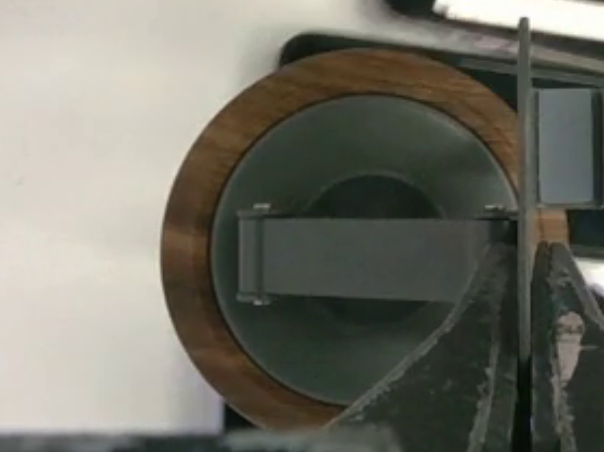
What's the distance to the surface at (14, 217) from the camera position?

363 mm.

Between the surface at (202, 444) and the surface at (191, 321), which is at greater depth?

The surface at (191, 321).

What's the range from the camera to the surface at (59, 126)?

362 mm.

